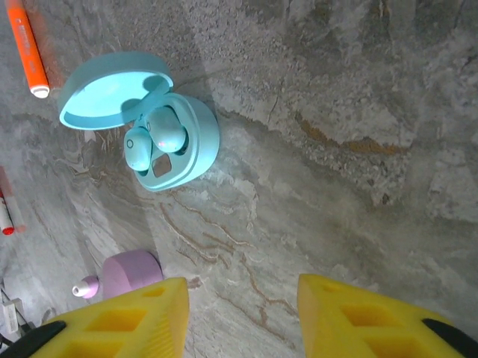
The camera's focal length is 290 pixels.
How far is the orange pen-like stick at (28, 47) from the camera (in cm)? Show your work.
Actual span ≈ 1.7 cm
Edges: (18, 51), (36, 45)
Apparent span = sqrt((36 - 18)^2 + (51 - 45)^2) = 19 px
Distance from the camera = focal length * actual span / apparent span = 290 * 1.7 / 19 = 25.9 cm
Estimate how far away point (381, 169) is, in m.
0.091
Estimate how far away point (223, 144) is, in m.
0.135
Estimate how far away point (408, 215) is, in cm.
8.7
